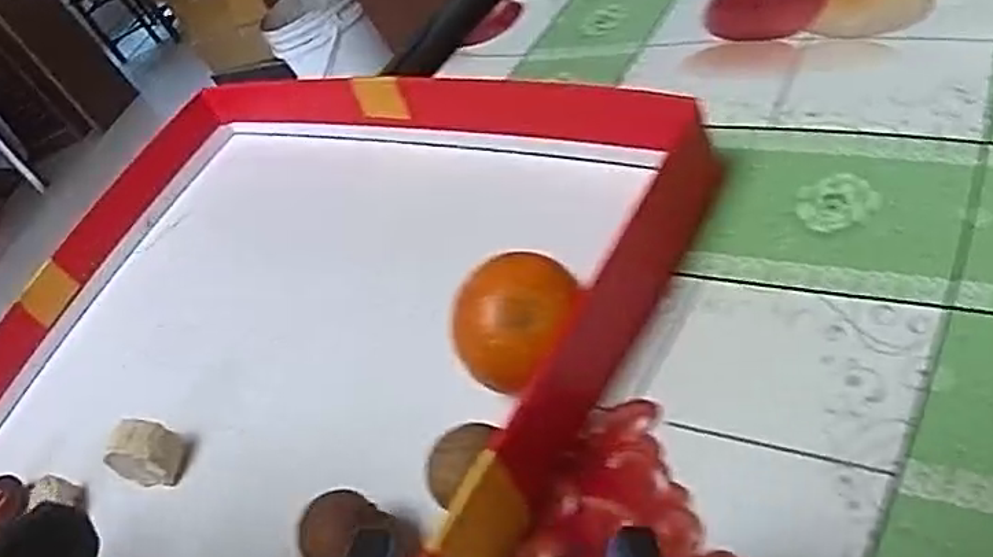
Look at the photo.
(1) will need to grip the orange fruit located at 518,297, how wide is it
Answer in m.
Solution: I'd put it at 0.026 m.
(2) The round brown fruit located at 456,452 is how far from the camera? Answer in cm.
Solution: 18.7 cm or so.
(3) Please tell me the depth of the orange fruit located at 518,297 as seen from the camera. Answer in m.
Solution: The depth is 0.195 m.
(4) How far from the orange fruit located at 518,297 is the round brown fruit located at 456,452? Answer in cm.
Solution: It comes to 3.8 cm.
